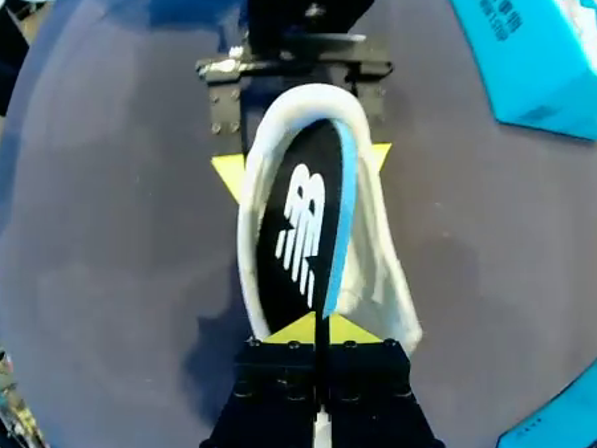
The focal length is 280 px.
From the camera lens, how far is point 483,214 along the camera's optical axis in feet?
0.756

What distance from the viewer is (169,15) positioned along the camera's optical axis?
0.738 ft

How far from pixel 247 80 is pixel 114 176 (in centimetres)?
14.9

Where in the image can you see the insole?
(305, 229)

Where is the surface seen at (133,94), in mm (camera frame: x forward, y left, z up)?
(217, 165, 122)

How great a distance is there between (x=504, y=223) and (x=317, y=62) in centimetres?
23.8

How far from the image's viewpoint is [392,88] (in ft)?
0.761

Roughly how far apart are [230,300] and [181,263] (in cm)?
5.0

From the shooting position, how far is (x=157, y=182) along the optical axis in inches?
8.42

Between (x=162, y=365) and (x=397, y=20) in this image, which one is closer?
(x=162, y=365)

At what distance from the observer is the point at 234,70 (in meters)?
0.157

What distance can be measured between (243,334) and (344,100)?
0.610 ft

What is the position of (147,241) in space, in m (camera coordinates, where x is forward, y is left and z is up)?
(0.210, 0.127, -0.016)

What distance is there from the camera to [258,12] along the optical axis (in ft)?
0.393

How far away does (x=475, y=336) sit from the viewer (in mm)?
222

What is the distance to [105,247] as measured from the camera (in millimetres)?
207

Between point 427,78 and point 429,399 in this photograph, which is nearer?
point 429,399
